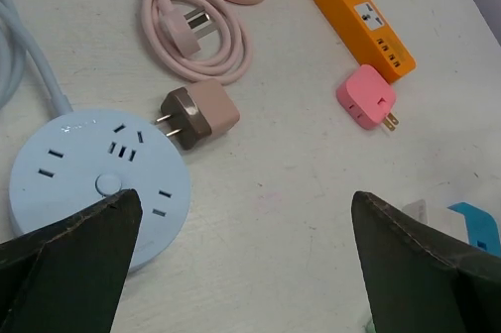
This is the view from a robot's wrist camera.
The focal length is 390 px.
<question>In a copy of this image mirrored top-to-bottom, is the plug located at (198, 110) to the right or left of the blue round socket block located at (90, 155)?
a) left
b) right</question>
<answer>b</answer>
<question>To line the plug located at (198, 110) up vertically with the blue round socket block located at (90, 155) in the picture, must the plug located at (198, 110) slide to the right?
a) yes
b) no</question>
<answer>b</answer>
